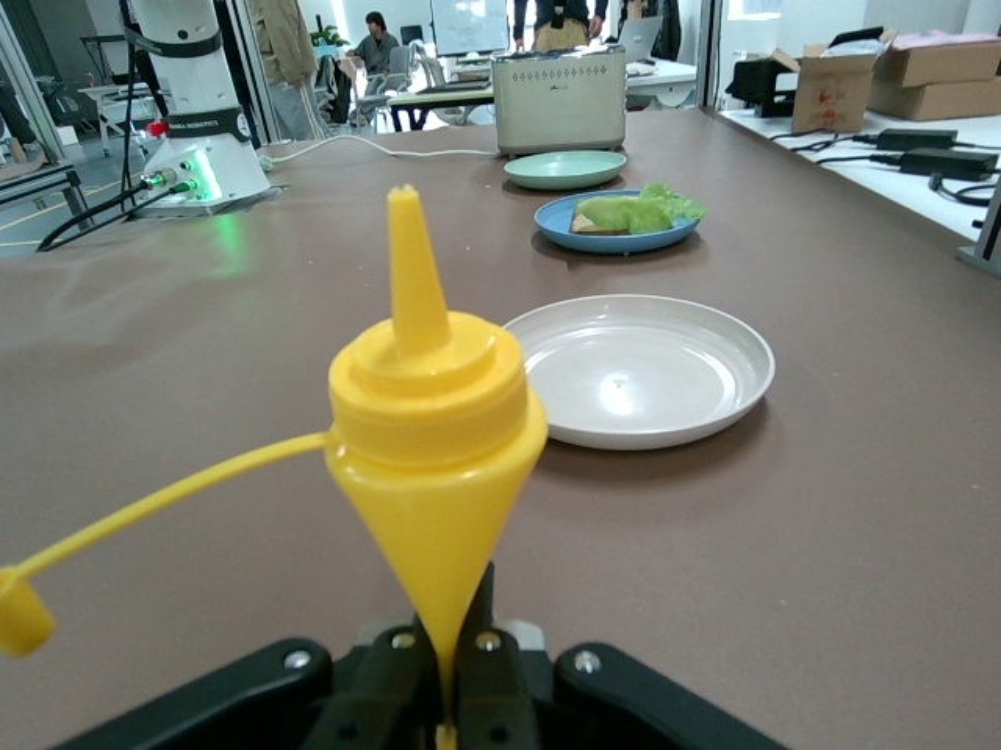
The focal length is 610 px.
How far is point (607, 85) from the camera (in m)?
1.10
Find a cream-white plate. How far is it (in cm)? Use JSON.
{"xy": [631, 371], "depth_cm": 44.0}
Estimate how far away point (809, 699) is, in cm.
22.9
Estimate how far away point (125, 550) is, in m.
0.33
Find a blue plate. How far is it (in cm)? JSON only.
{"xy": [554, 217], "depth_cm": 75.8}
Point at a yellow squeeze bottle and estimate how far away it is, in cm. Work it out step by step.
Pixel: (440, 421)
Endpoints: (335, 418), (523, 482)
Apparent size = √((523 − 335)² + (482 − 418)²) = 199 px
Real size ≈ 3.6 cm
Depth = focal length × real size ÷ apparent size = 610 × 3.6 ÷ 199 = 11.0 cm
